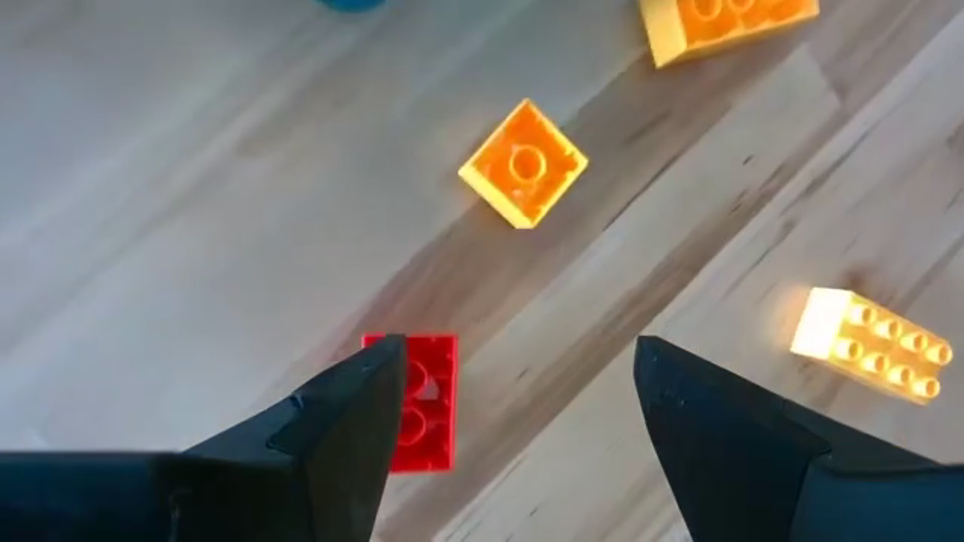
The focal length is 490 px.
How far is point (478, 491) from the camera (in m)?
0.197
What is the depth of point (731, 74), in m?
0.214
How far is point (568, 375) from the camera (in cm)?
20.4
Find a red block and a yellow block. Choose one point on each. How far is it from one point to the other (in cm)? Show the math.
Red block: at (427, 434), depth ≈ 16.8 cm
Yellow block: at (851, 336), depth ≈ 21.1 cm
Gap in the image plane ≈ 18.3 cm
Depth gap = 21.1 - 16.8 = 4.3 cm
Total distance = sqrt(gap in the image plane^2 + depth gap^2) = sqrt(18.3^2 + 4.3^2) = 18.8 cm
